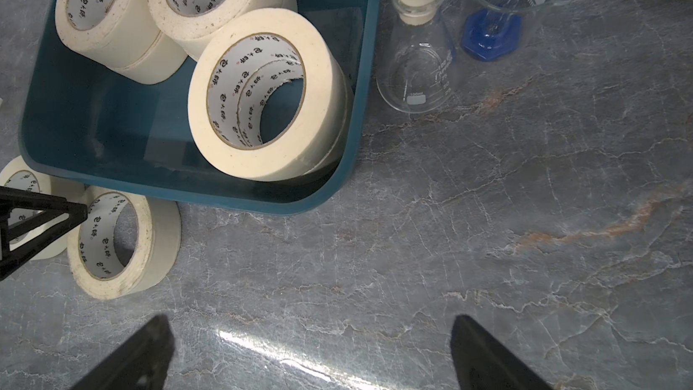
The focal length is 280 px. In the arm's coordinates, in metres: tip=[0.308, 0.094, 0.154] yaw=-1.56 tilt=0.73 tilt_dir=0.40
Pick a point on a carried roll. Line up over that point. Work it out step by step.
Carried roll: at (267, 49)
Where the gripper would land: (368, 274)
Error right in the image ≈ -0.064 m
Error up in the image ≈ 0.163 m
Image right, in the arm's axes = (cos(yaw), sin(yaw)) = (cos(-1.56), sin(-1.56)) = (0.011, -1.000)
Image up, in the arm's axes = (-sin(yaw), cos(yaw)) = (1.000, 0.011)
Move = error right * image right + error up * image up = -0.064 * (0.011, -1.000) + 0.163 * (1.000, 0.011) = (0.162, 0.066) m
Target = tip + move = (0.308, 0.094) + (0.162, 0.066) = (0.470, 0.160) m
Distance to move = sqrt(0.162^2 + 0.066^2) = 0.175 m
Already lined up (within 0.02 m)? 0.175 >= 0.02, so no
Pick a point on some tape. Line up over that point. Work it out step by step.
Tape: at (17, 176)
Where the gripper would land: (368, 274)
Error right in the image ≈ -0.418 m
Error up in the image ≈ 0.093 m
Image right, in the arm's axes = (cos(yaw), sin(yaw)) = (cos(-1.56), sin(-1.56)) = (0.011, -1.000)
Image up, in the arm's axes = (-sin(yaw), cos(yaw)) = (1.000, 0.011)
Move = error right * image right + error up * image up = -0.418 * (0.011, -1.000) + 0.093 * (1.000, 0.011) = (0.088, 0.419) m
Target = tip + move = (0.308, 0.094) + (0.088, 0.419) = (0.396, 0.513) m
Distance to move = sqrt(0.088^2 + 0.419^2) = 0.428 m
Already lined up (within 0.02 m)? 0.428 >= 0.02, so no
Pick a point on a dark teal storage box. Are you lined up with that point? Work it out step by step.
Dark teal storage box: at (104, 132)
Where the gripper would land: (368, 274)
Error right in the image ≈ -0.316 m
Error up in the image ≈ 0.143 m
Image right, in the arm's axes = (cos(yaw), sin(yaw)) = (cos(-1.56), sin(-1.56)) = (0.011, -1.000)
Image up, in the arm's axes = (-sin(yaw), cos(yaw)) = (1.000, 0.011)
Move = error right * image right + error up * image up = -0.316 * (0.011, -1.000) + 0.143 * (1.000, 0.011) = (0.140, 0.318) m
Target = tip + move = (0.308, 0.094) + (0.140, 0.318) = (0.448, 0.412) m
Distance to move = sqrt(0.140^2 + 0.318^2) = 0.347 m
Lined up (within 0.02 m)? 0.347 >= 0.02, so no
